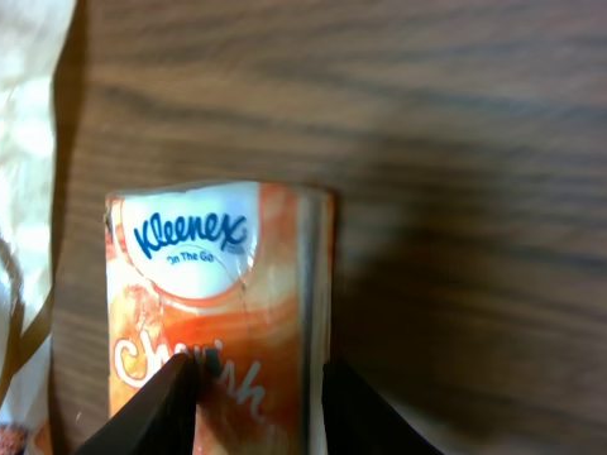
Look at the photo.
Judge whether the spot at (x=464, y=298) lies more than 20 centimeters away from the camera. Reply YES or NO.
NO
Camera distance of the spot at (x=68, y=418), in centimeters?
roughly 13.5 centimeters
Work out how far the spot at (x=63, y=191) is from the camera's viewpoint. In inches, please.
roughly 5.1 inches
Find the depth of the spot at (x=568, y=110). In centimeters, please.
roughly 9.1 centimeters
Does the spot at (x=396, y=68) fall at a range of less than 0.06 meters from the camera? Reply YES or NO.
NO
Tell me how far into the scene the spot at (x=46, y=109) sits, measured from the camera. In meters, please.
roughly 0.112 meters
